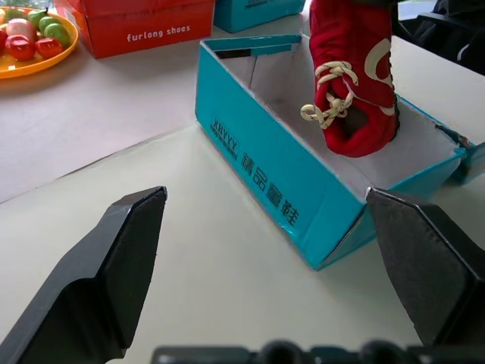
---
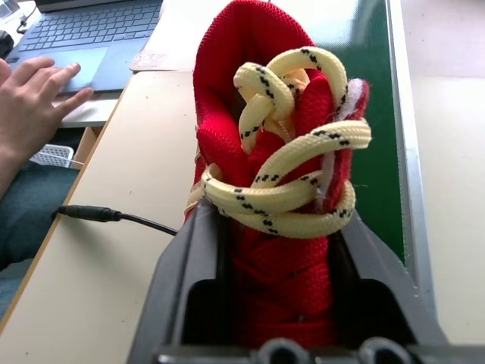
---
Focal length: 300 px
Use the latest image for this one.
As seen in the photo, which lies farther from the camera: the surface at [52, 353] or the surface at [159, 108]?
The surface at [159, 108]
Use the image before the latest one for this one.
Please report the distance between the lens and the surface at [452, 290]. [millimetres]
Around 64 mm
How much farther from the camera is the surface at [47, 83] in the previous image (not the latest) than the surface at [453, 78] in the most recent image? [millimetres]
137 mm
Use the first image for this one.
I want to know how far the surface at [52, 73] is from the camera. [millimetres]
Around 399 mm
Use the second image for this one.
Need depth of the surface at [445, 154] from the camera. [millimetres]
Around 214 mm
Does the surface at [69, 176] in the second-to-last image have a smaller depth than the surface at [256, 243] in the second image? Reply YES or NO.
NO
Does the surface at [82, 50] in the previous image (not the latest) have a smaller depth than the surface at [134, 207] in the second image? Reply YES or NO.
NO
